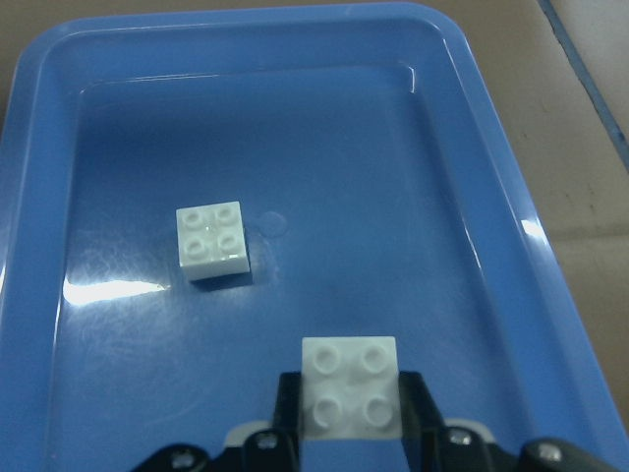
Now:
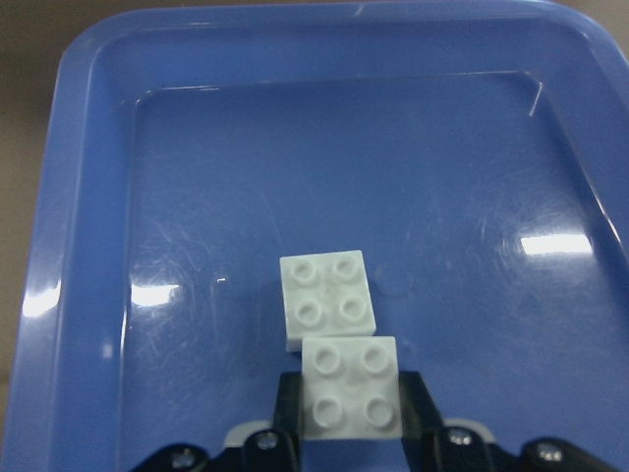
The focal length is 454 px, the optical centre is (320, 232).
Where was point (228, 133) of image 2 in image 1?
[153, 116]
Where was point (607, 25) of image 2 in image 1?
[483, 16]
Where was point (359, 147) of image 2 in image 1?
[257, 125]
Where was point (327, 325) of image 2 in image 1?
[209, 255]
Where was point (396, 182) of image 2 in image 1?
[284, 151]
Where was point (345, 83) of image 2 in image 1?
[251, 73]
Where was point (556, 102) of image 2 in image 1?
[423, 84]
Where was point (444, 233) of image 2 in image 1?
[317, 190]
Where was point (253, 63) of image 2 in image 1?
[173, 60]
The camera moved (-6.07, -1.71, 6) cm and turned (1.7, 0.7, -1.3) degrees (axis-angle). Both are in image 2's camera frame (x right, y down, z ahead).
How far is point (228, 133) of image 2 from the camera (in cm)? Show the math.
Match in image 1: (153, 116)
Lens distortion: small
Corrected for the turn = (153, 116) rotated by (-1.7, -0.7, 1.3) degrees = (150, 126)
Parallax in x = 150 − 228 = -78 px
Pixels from centre = 150 − 320 = -170 px
Depth = (focal length × move right − pixels from centre × move ahead) ÷ parallax = (454 × (-6.07) − (-170) × 6) ÷ (-78) = (-2755.78 − (-1020)) ÷ (-78) = -1735.78 ÷ (-78) = 22.3 cm
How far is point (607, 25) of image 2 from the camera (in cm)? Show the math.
Match in image 1: (483, 16)
Lens distortion: small
Corrected for the turn = (483, 16) rotated by (-1.7, -0.7, 1.3) degrees = (479, 37)
Parallax in x = 479 − 607 = -128 px
Pixels from centre = 479 − 320 = 159 px
Depth = (focal length × move right − pixels from centre × move ahead) ÷ parallax = (454 × (-6.07) − 159 × 6) ÷ (-128) = (-2755.78 − 954) ÷ (-128) = -3709.78 ÷ (-128) = 29.0 cm
